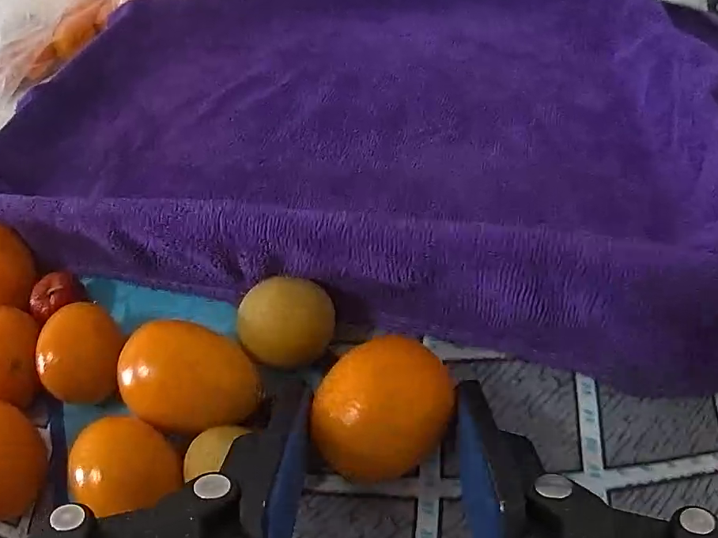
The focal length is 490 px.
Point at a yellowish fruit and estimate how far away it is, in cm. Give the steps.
Location: (285, 321)
Edges: (236, 322), (335, 322)
Span in pixels = 335 - 236 = 99 px
Real span ≈ 2.7 cm
Depth = focal length * real span / span in pixels = 490 * 2.7 / 99 = 13.4 cm
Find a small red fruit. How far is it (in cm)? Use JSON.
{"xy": [54, 293], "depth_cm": 14.6}
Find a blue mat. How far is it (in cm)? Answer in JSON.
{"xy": [151, 306], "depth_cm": 15.7}
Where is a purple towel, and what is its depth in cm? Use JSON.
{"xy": [412, 144], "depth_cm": 18.4}
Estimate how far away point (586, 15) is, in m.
0.218
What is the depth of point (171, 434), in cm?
11.6
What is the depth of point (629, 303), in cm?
10.5
